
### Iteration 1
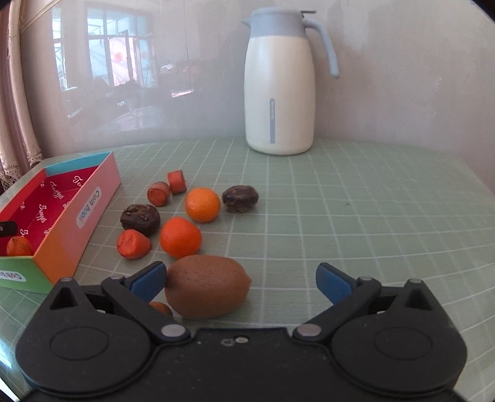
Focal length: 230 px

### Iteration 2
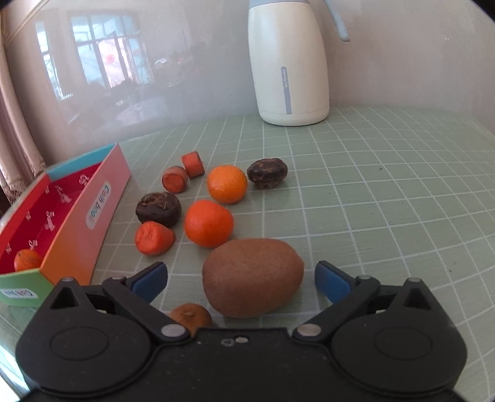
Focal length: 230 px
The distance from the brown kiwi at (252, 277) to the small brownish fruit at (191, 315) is 44 mm.
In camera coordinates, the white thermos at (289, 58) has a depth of 284 mm.
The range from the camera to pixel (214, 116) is 484 mm.
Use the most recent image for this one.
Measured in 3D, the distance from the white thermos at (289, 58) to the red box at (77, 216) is 341 mm.
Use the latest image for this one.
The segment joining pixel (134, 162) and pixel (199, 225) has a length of 272 mm.
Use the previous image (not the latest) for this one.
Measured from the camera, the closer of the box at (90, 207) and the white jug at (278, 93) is the box.
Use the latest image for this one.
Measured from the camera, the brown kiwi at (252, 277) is 117 mm away.
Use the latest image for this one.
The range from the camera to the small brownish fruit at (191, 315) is 121 mm.
